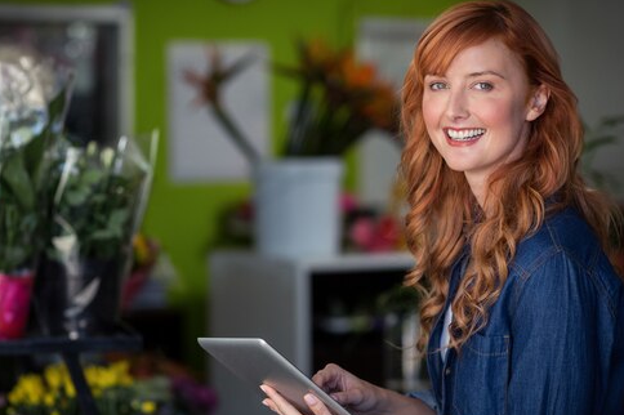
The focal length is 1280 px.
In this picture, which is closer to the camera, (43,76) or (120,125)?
(43,76)

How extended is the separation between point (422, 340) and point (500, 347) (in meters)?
0.30

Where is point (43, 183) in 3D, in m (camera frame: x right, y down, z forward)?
(-0.41, -0.04, 1.95)

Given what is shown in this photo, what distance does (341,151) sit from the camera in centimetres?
420

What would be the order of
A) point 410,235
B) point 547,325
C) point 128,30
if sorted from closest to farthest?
point 547,325 → point 410,235 → point 128,30

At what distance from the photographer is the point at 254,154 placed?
4.20m

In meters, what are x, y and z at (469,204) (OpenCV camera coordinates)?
(0.21, 0.00, 1.74)

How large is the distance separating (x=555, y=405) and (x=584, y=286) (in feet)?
0.47

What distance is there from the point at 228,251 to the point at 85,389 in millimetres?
2599

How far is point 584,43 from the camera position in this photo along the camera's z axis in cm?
696

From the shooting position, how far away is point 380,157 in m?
6.93

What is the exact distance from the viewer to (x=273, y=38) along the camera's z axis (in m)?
6.60

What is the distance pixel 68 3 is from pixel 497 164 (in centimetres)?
484

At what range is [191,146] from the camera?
640cm

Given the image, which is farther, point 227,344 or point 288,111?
point 288,111

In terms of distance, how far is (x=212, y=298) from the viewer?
4.70 meters

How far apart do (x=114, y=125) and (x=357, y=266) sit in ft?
8.17

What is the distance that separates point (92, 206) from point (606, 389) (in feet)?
2.85

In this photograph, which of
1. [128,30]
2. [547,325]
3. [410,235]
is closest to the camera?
[547,325]

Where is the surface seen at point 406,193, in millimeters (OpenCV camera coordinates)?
(133, -19, 1813)

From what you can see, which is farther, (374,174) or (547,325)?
(374,174)

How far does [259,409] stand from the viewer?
13.9 feet

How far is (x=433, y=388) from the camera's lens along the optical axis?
169 cm
